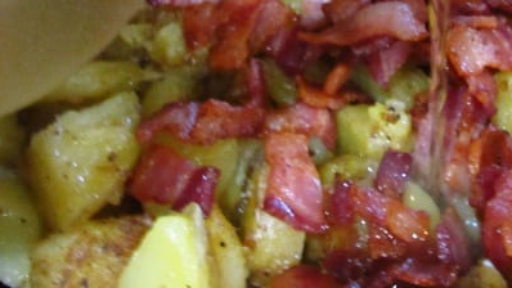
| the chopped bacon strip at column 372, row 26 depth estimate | 335 mm |
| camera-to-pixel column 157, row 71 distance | 339 mm |
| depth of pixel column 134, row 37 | 344 mm |
